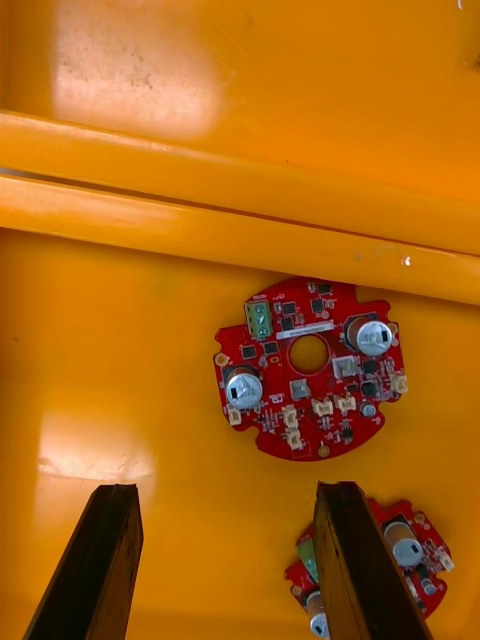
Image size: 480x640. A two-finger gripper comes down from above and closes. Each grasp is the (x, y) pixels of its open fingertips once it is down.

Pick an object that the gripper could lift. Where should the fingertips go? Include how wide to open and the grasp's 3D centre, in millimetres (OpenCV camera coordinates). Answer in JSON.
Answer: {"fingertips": [[259, 456], [294, 294]], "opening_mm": 88, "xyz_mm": [23, 35, 194]}

